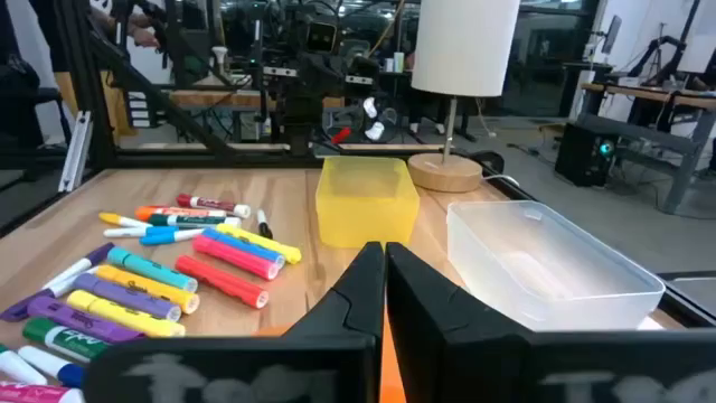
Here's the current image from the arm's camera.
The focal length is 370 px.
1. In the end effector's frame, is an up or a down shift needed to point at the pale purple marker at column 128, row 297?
It's down in the gripper's frame.
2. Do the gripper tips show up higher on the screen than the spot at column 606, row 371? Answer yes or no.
Yes.
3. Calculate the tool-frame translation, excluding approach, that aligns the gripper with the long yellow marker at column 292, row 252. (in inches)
It's 3.3 inches left and 5.7 inches down.
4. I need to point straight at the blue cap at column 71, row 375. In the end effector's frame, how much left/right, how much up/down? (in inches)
It's 8.5 inches left and 6.0 inches down in the gripper's frame.
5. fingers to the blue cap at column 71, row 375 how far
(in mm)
About 283 millimetres from the blue cap at column 71, row 375.
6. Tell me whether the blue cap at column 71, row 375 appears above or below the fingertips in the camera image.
In the camera image, the blue cap at column 71, row 375 is below the fingertips.
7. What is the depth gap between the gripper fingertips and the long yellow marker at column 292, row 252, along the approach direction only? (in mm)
It's 273 millimetres.
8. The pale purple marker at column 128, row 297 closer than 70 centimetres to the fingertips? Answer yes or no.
yes
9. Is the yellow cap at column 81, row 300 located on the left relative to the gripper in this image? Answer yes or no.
yes
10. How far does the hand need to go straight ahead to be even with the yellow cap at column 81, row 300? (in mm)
The yellow cap at column 81, row 300 is 174 millimetres ahead.
